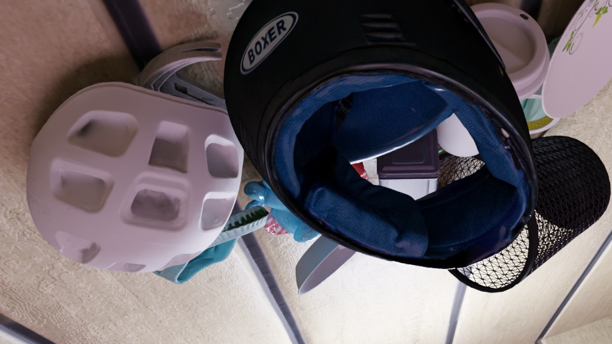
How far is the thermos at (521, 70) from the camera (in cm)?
76.7
